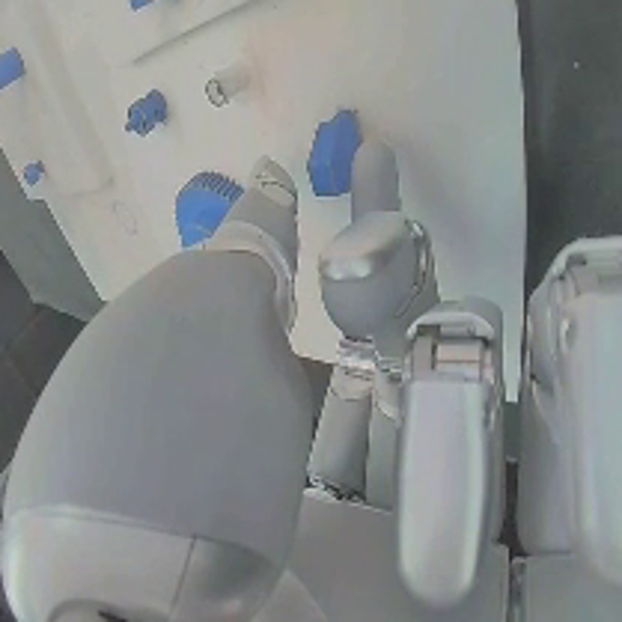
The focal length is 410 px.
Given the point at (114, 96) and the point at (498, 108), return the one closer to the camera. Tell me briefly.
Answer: The point at (498, 108), by the look of it.
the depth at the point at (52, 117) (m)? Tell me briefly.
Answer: Around 0.208 metres.
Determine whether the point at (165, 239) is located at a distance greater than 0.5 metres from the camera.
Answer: Nope.
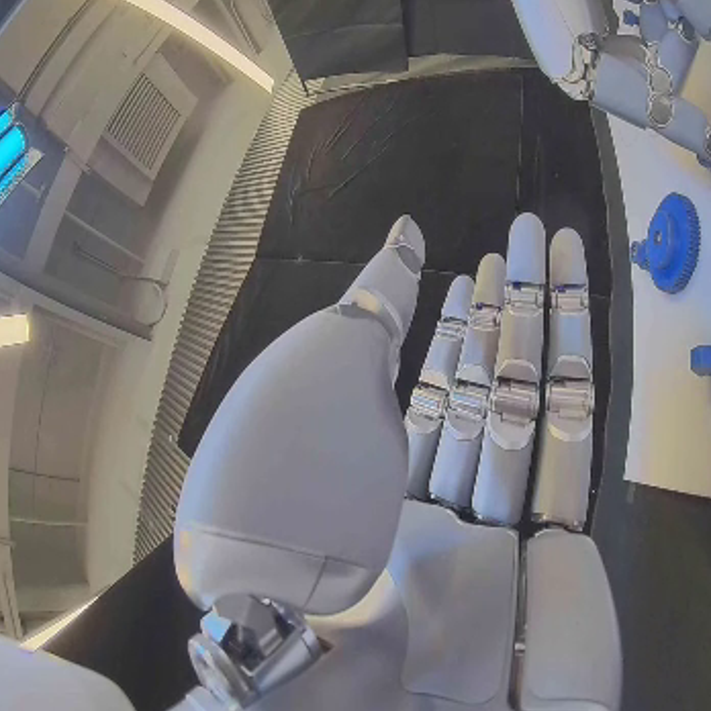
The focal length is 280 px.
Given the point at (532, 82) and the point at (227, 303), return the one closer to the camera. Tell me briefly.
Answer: The point at (532, 82), by the look of it.
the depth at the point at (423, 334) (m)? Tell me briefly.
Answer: Around 0.732 metres.
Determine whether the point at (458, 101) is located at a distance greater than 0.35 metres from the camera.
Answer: Yep.
